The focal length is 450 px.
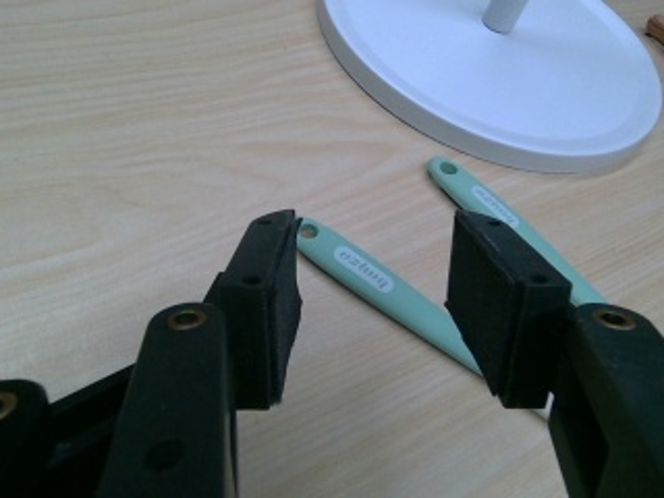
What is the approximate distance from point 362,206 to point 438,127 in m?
0.059

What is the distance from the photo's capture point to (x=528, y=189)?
209 mm

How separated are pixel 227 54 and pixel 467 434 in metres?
0.194

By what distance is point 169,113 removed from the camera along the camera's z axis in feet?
0.626

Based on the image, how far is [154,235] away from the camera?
0.526ft

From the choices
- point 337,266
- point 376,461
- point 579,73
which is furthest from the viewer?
point 579,73

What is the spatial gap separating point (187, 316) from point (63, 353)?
84mm

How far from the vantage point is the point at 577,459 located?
0.224 feet

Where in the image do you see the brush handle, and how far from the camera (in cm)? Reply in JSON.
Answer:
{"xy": [364, 272], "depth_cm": 16.0}

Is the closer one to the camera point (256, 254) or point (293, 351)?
point (256, 254)

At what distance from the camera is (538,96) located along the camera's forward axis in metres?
0.232

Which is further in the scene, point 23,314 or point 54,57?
point 54,57

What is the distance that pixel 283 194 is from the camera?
0.181 metres

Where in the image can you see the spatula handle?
[488,204]

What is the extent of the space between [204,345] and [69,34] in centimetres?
20.1

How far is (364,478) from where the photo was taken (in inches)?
5.21

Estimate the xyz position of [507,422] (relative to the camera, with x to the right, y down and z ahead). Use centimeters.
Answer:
(5.9, 5.8, 14.9)

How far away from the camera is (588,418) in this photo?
68 millimetres

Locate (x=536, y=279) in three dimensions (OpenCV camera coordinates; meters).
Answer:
(0.036, 0.005, 0.079)
